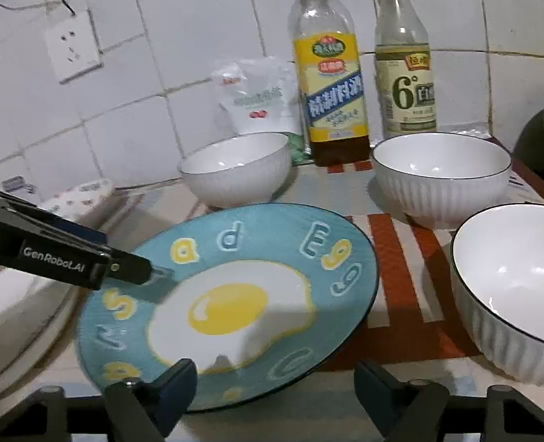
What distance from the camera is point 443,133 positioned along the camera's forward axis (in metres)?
0.327

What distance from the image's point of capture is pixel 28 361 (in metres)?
0.215

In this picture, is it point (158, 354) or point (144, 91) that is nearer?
point (158, 354)

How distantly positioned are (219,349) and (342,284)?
0.286ft

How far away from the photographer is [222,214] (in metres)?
0.318

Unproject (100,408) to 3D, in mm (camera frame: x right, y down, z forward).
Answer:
(-43, 45, 77)

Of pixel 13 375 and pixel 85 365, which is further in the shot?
pixel 13 375

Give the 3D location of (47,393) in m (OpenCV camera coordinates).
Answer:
(-0.058, 0.041, 0.074)

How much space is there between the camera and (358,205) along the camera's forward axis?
35.3cm

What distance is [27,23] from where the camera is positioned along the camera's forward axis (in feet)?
1.467

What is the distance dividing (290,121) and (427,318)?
1.055 feet

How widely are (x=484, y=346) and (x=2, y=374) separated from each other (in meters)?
0.298

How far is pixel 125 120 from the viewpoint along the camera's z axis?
0.528 metres

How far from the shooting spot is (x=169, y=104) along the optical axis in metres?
0.513

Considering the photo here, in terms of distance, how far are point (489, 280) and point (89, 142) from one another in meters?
0.578

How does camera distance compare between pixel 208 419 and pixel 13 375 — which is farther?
pixel 13 375

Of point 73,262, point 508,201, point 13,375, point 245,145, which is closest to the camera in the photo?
point 73,262

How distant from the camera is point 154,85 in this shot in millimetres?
500

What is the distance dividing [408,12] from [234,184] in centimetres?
29.2

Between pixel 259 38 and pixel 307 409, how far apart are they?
44.6 centimetres

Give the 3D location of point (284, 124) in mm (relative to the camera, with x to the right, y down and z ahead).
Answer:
(16, -122, 460)

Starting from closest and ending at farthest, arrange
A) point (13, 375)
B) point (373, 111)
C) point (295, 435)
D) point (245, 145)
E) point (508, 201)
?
1. point (295, 435)
2. point (13, 375)
3. point (508, 201)
4. point (245, 145)
5. point (373, 111)

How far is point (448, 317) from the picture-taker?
20.4 cm
